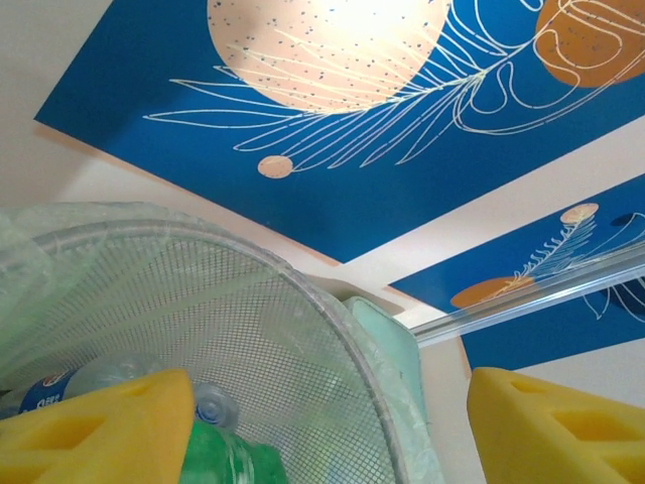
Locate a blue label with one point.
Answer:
(48, 390)

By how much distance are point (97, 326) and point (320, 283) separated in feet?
1.45

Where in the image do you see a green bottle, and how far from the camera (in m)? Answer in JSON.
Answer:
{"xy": [222, 459], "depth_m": 0.214}

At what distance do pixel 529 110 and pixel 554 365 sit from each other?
563 mm

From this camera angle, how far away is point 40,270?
0.14 meters

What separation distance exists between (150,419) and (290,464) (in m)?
0.23

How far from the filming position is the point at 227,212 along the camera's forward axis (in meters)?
0.46

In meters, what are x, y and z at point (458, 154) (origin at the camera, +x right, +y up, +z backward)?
(0.145, 0.093, -0.425)

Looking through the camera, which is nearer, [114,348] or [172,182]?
[114,348]

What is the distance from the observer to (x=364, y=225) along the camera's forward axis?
52.3cm

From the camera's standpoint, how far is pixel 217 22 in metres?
0.27

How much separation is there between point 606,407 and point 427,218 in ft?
1.54

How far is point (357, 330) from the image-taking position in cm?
25.5

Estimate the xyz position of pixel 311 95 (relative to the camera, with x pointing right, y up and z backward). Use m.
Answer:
(-0.009, 0.124, -0.337)

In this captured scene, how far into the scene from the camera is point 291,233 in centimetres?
51.7

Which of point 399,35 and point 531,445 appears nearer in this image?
point 531,445

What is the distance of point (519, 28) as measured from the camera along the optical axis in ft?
1.00

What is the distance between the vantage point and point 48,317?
0.19 m

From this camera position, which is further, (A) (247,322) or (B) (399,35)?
(B) (399,35)
